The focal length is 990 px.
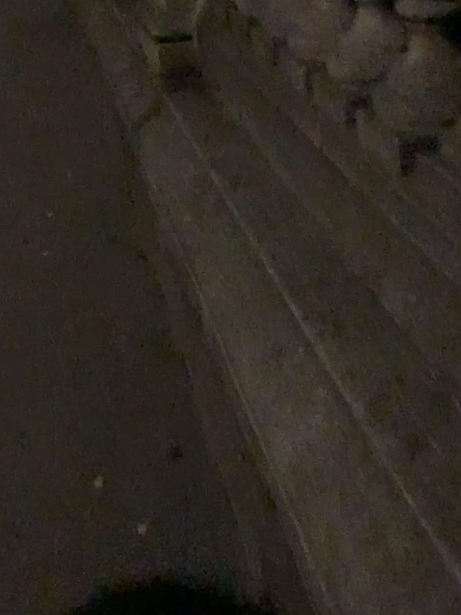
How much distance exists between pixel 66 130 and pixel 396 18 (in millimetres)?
2550

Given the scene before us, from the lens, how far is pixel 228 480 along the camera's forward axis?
74.8 inches

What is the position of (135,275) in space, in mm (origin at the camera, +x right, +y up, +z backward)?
(-274, 94, -2839)

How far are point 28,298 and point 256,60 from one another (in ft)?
3.19

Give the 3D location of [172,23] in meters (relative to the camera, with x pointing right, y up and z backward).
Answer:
(-0.17, 0.82, -2.83)

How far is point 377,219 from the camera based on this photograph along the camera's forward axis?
150 centimetres

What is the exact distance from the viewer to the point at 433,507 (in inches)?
42.6

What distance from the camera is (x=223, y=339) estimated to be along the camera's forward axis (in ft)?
5.84

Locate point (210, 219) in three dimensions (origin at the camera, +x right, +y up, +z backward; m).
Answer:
(-0.04, 0.19, -2.09)

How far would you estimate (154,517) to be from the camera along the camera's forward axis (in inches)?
77.6

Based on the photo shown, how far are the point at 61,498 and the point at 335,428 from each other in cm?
89

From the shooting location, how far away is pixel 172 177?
2453mm

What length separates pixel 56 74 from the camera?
15.0 ft

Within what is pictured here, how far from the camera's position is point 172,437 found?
7.15ft

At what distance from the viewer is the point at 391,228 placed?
1449mm
